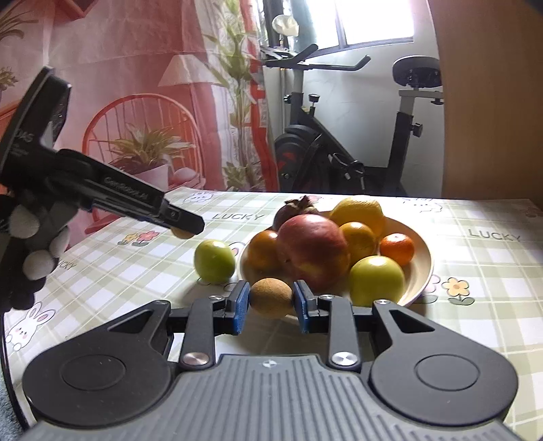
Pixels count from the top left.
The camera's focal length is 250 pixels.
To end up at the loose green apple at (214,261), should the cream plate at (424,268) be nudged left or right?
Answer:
Left.
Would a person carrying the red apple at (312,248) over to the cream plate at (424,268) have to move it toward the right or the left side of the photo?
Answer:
Right.
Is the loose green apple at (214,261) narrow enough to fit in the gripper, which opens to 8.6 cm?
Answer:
Yes.
